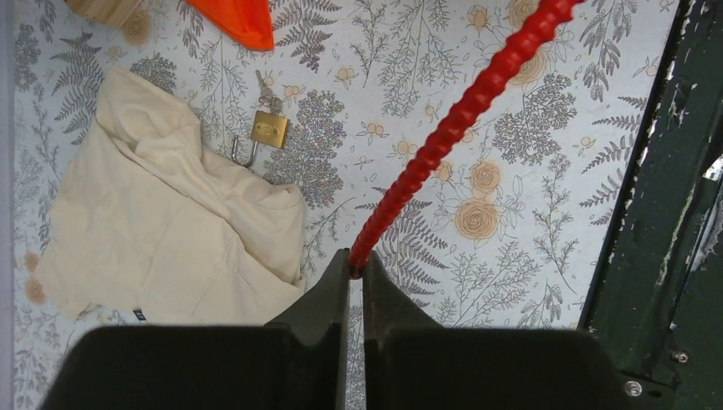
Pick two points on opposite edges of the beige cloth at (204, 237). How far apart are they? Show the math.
Real span ~ 29.0 cm
Edges: (63, 178), (301, 278)
Span in the image = sqrt((301 - 63)**2 + (278 - 178)**2) = 258 px
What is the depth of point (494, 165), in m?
0.34
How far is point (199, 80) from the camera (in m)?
0.40
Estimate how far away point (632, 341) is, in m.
0.33
